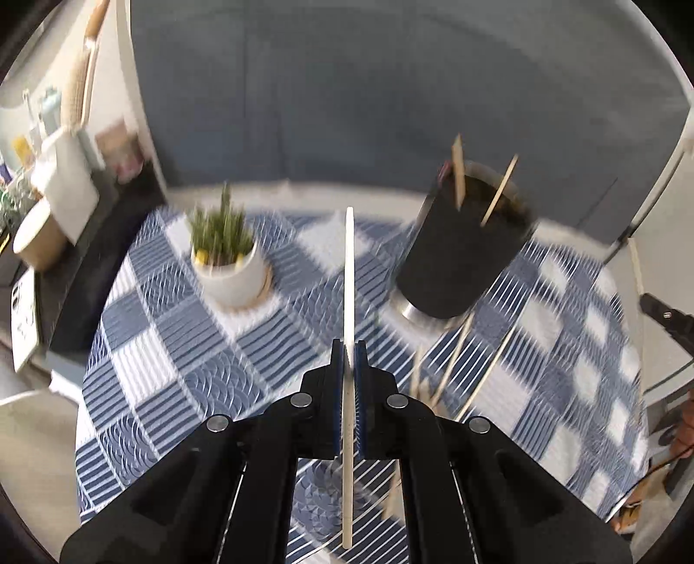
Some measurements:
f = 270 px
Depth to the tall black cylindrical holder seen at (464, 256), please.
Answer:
20.3cm.
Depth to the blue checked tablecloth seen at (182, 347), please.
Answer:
23.7cm.
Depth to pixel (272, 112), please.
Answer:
30.6cm.
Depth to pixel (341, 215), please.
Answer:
37.9cm.
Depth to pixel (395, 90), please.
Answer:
28.1cm.
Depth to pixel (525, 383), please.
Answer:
26.3cm.
